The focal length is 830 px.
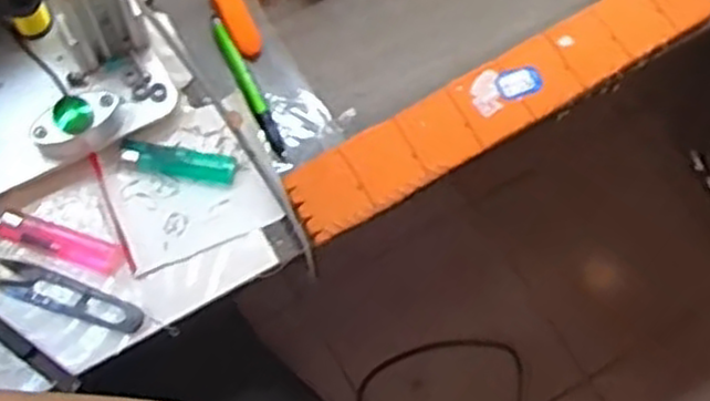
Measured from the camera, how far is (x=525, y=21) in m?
0.632

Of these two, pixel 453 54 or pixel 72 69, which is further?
pixel 453 54

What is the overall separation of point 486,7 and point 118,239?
32.2 cm

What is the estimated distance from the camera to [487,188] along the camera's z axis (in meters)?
1.347

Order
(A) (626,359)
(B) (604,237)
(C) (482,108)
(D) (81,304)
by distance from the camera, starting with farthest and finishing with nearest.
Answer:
1. (B) (604,237)
2. (A) (626,359)
3. (C) (482,108)
4. (D) (81,304)

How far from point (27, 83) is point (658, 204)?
1.052 meters

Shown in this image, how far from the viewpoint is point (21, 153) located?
1.754 ft

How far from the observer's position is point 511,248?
137.7 cm

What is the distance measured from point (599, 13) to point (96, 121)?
37.0 cm

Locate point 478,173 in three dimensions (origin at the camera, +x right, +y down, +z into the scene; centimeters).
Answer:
(19.8, -4.4, 133.9)

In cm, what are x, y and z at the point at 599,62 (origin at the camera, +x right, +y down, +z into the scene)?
(17.7, -9.9, 60.1)

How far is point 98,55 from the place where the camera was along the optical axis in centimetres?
55.0

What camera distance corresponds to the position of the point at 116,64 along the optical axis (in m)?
0.556

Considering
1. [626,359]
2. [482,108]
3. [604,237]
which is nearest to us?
[482,108]

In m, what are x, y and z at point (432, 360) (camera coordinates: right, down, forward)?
(0.114, 0.234, 1.225)

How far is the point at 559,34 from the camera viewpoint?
60.5 centimetres

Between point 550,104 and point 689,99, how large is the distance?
0.767 meters

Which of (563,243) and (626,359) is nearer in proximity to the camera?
(626,359)

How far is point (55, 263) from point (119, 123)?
101mm

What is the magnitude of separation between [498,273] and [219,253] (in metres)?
0.901

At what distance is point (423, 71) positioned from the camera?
0.620 meters

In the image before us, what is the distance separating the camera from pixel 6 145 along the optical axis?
53.7cm

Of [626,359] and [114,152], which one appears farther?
[626,359]
